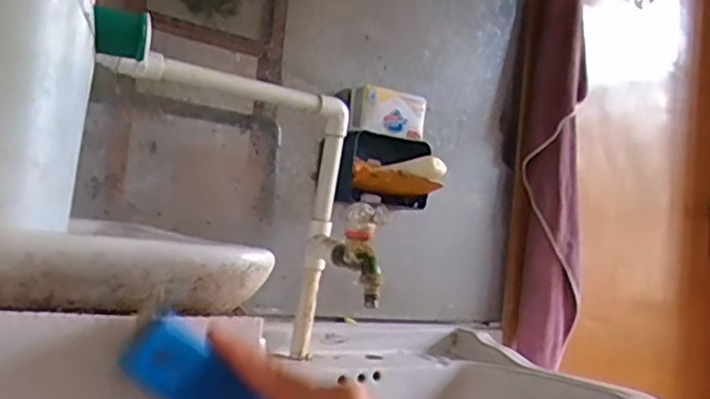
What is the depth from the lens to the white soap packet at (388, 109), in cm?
85.3
